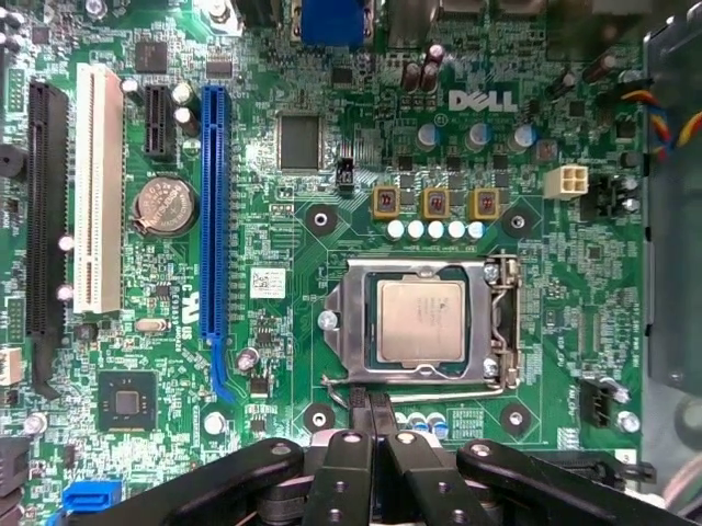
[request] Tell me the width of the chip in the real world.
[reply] 32 mm.
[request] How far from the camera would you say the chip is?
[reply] 160 mm.
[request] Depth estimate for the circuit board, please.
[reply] 164 mm.
